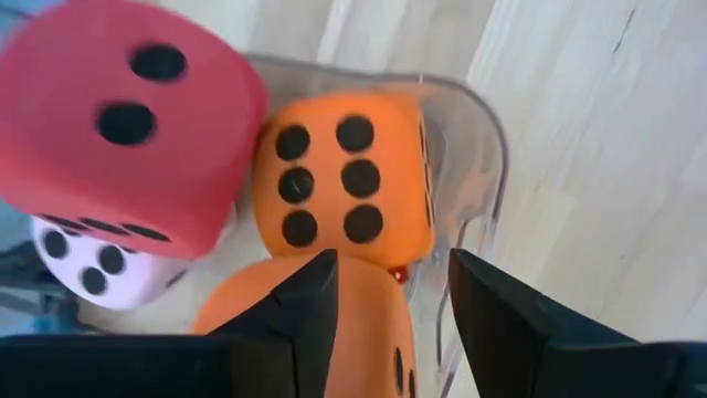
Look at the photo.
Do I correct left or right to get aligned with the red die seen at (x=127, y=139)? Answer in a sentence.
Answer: To line up with the red die seen at (x=127, y=139), the gripper must shift left.
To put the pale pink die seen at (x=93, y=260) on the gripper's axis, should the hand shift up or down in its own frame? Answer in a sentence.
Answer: In the gripper's own frame, pointing straight at the pale pink die seen at (x=93, y=260) requires the gripper to move down.
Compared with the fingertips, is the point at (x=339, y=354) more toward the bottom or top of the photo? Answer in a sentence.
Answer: The point at (x=339, y=354) is nearer the bottom of the photo than the fingertips.
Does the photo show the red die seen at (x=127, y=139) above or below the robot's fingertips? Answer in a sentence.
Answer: In the photo, the red die seen at (x=127, y=139) is above the robot's fingertips.
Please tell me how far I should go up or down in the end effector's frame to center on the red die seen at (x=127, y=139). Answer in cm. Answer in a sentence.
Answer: The up/down move of the end effector in its own frame that lines it up with the red die seen at (x=127, y=139) is 3.4 centimeters up.
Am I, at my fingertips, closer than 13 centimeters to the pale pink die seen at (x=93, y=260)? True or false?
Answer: false
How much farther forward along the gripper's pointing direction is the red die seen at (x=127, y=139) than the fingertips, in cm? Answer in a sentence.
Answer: The approach-axis offset between the TCP and the red die seen at (x=127, y=139) is 2.7 centimeters.
